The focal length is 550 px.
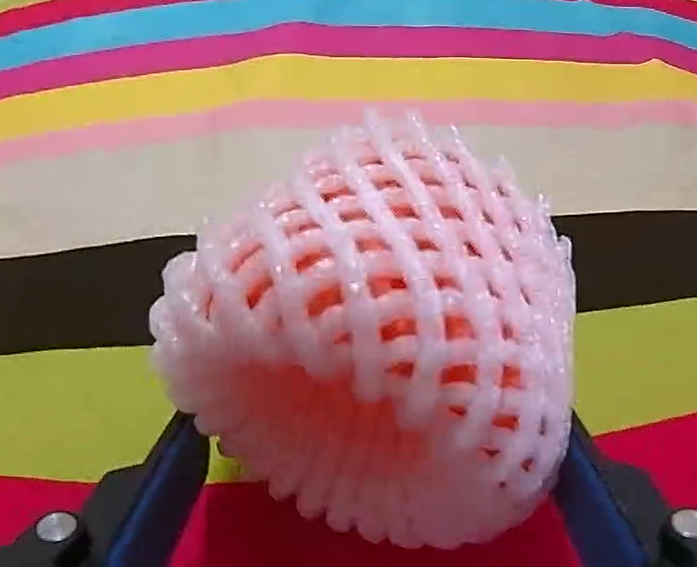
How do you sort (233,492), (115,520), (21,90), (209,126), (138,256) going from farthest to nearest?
(21,90) → (209,126) → (138,256) → (233,492) → (115,520)

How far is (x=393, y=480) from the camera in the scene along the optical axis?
0.096 metres

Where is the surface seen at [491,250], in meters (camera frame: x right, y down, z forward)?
(0.025, -0.006, 0.095)

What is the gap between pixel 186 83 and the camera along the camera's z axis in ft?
0.813

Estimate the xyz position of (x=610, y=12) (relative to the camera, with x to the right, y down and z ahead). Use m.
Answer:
(0.192, -0.201, 0.338)

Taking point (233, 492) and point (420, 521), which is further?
point (233, 492)

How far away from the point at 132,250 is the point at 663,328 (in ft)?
0.584

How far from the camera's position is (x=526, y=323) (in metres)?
0.093

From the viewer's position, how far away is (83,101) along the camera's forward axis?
24.0 cm

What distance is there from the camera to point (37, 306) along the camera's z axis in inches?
6.23

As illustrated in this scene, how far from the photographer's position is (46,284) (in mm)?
164

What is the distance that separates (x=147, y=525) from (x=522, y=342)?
72 millimetres

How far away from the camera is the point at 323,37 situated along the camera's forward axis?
0.282 meters

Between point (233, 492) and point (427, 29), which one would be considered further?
point (427, 29)

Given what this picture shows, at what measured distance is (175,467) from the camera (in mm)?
97

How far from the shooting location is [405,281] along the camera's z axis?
0.293 feet

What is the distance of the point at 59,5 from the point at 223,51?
0.638 feet

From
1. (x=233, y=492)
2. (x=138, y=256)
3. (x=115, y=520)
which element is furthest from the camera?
(x=138, y=256)

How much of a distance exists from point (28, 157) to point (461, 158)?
0.199 m

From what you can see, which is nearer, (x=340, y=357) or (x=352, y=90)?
(x=340, y=357)

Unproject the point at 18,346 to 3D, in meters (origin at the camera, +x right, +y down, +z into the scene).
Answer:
(-0.103, 0.020, 0.148)

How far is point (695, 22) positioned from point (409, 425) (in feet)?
1.465

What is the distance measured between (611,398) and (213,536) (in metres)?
0.114
